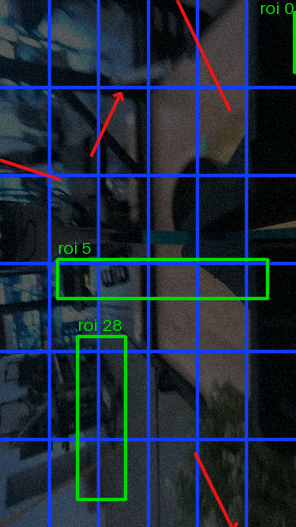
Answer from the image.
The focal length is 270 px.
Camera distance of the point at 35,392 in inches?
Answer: 162.4
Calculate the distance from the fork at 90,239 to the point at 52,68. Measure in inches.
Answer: 25.8
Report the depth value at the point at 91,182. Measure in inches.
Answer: 40.3
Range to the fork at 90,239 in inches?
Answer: 3.8
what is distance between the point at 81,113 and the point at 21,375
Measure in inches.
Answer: 189.2
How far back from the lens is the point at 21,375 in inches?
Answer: 172.4
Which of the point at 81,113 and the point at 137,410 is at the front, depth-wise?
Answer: point at 81,113
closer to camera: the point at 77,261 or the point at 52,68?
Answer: point at 52,68
